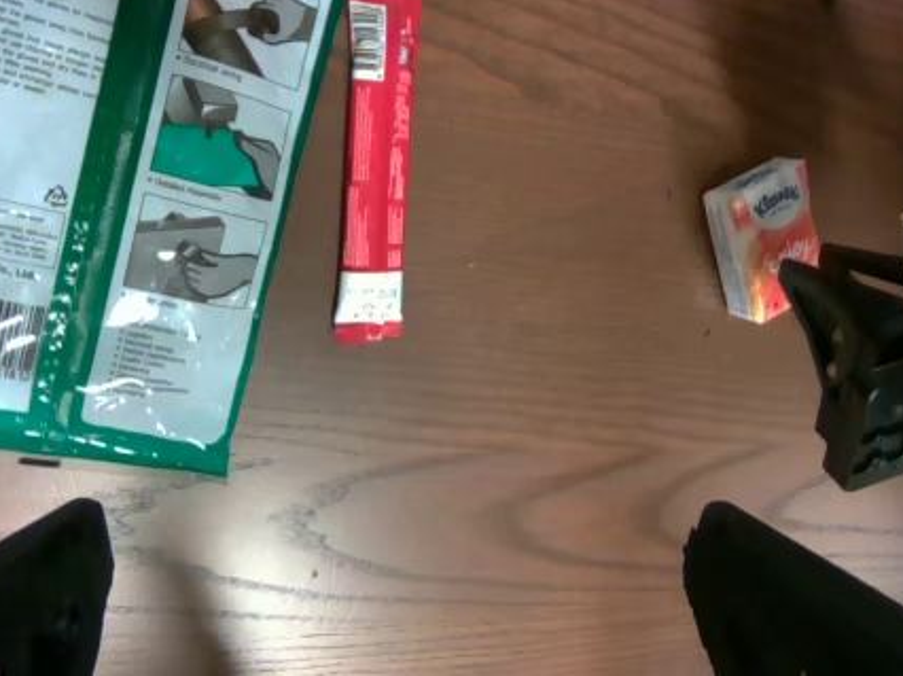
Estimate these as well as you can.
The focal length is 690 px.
How far apart are the jaw tips and the green packet located at x=136, y=73? Say it as you would aloud.
twenty-three centimetres
Which ways, and how much each, should the gripper shift so its fingertips land on the red stick packet located at x=384, y=5? Say it as you would aloud.
zero centimetres left, then five centimetres up, then twenty-five centimetres forward
